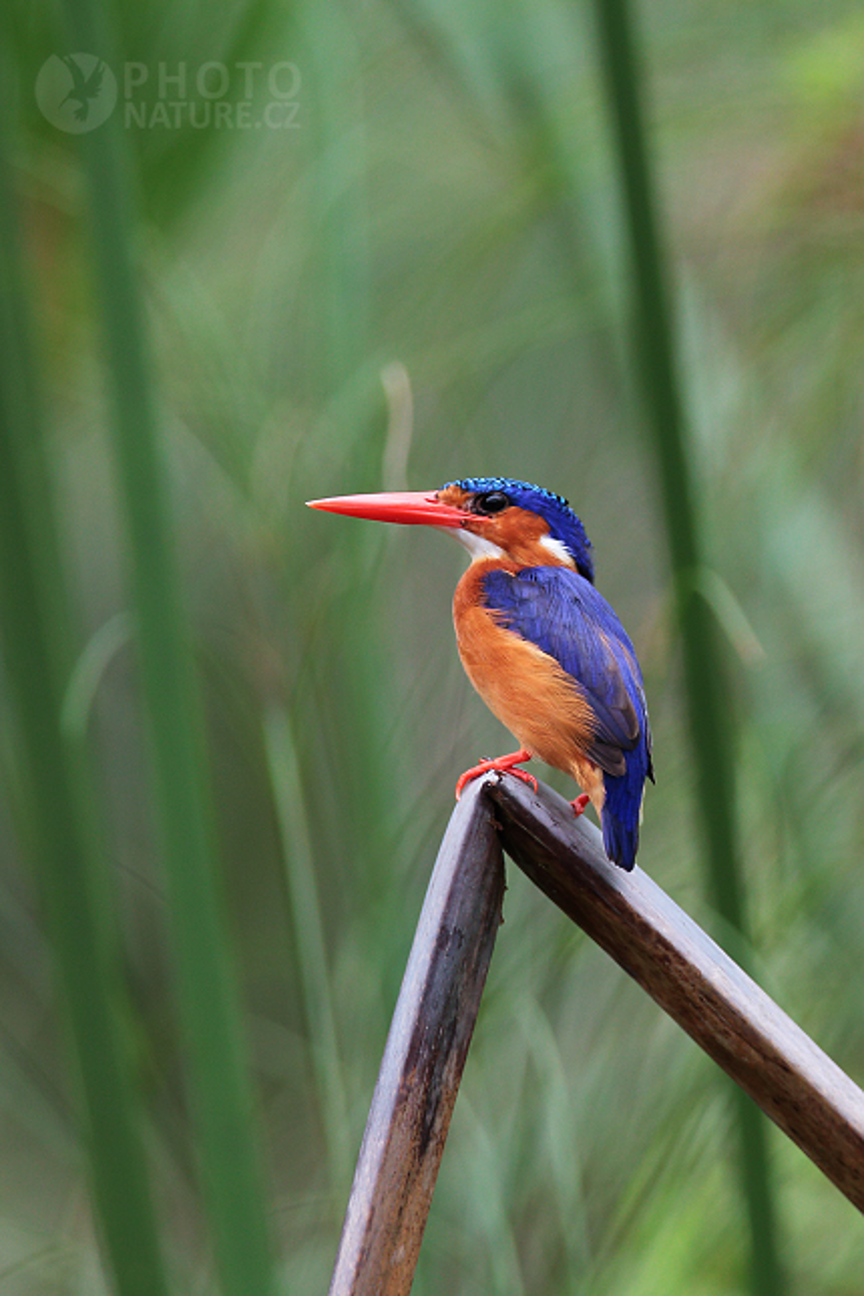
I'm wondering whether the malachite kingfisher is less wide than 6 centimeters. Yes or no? yes
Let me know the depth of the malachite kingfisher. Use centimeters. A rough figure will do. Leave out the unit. 40
